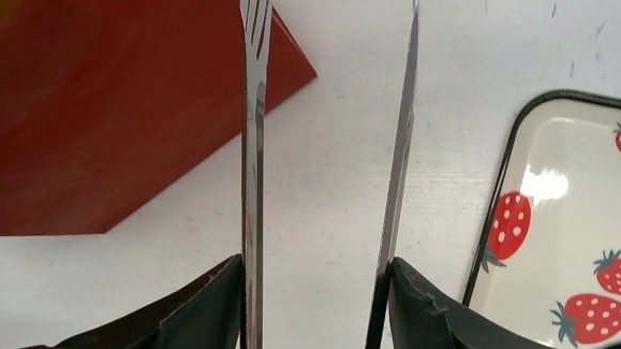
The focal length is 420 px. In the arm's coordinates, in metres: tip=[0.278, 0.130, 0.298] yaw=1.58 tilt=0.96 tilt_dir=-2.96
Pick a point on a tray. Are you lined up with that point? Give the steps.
Tray: pixel (575, 265)
Spot straight below the gripper: (396, 252)
Offset right in the picture ≈ 0.167 m
Offset up in the picture ≈ -0.010 m
Picture right, in the arm's axes = (cos(yaw), sin(yaw)) = (cos(1.58), sin(1.58)) = (-0.009, 1.000)
Picture up, in the arm's axes = (-sin(yaw), cos(yaw)) = (-1.000, -0.009)
Move = offset right × picture right + offset up × picture up = 0.167 × (-0.009, 1.000) + (-0.010) × (-1.000, -0.009) = (0.008, 0.167) m
Goal = tip + move = (0.278, 0.130) + (0.008, 0.167) = (0.286, 0.297) m
Distance to move = √(0.008² + 0.167²) = 0.167 m
Lined up (within 0.02 m)? 0.167 ≥ 0.02, so no
